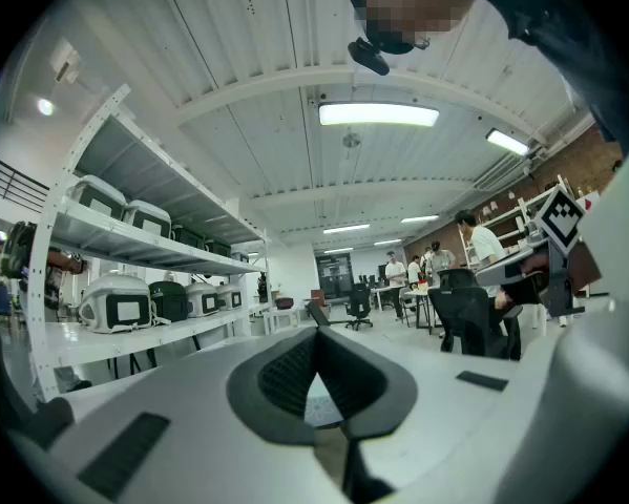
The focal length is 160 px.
**Would the point at column 398, row 250 be more than 8.5 metres from the camera in this shot?**
No

**How far is the point at column 330, row 162 located from the point at column 197, row 202?**
1.88 metres

**Camera distance of the point at column 445, row 186?**
2.66 metres

**Which is closer to where the photo was taken from, the point at column 330, row 162 or the point at column 197, row 202?**
The point at column 197, row 202

**Where along the depth axis is the point at column 384, row 159, counting from the camera?**
2.14 metres

